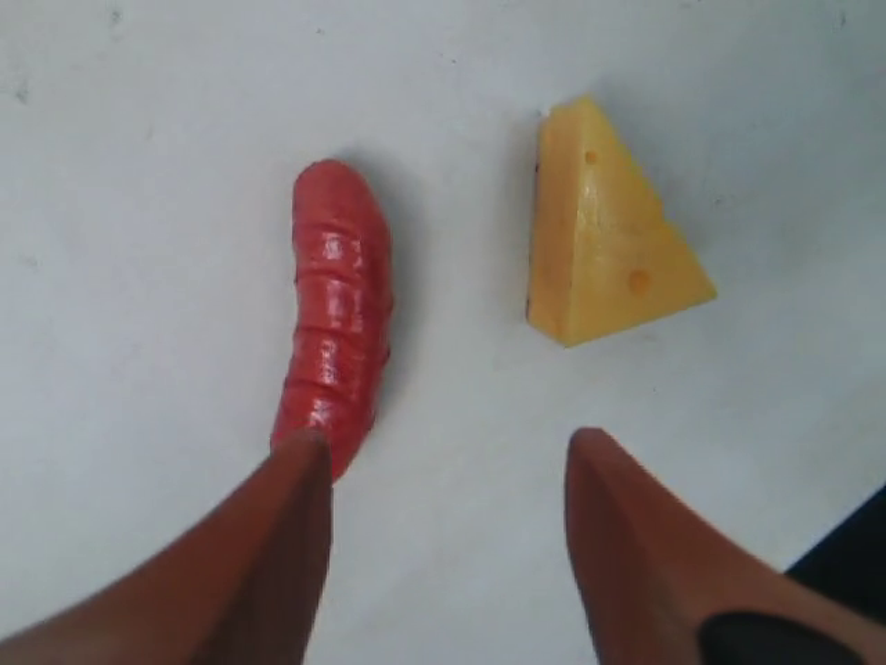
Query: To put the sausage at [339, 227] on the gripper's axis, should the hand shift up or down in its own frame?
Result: Up
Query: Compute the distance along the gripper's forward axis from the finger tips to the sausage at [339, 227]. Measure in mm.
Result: 73 mm
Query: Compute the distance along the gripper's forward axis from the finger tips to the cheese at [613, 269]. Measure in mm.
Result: 81 mm
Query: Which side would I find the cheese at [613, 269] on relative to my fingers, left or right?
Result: Right
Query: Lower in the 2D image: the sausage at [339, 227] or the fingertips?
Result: The fingertips
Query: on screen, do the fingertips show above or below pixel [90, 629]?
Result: Above
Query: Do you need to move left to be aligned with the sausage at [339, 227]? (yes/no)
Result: Yes
